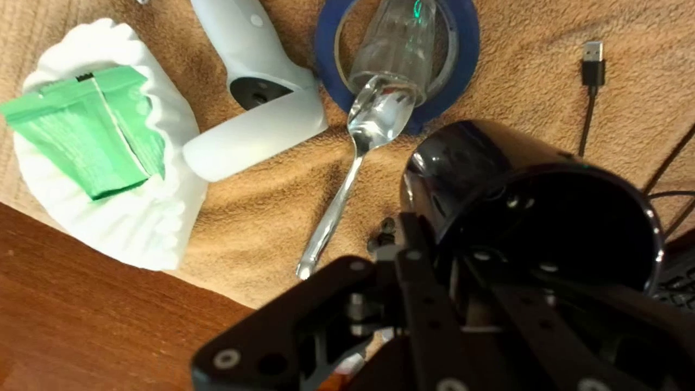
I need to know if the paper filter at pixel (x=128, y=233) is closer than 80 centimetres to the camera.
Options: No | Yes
Yes
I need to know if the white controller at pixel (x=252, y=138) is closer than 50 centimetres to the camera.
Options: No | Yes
Yes
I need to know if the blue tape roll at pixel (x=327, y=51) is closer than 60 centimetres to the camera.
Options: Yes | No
Yes
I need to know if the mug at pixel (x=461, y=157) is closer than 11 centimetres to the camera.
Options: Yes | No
No
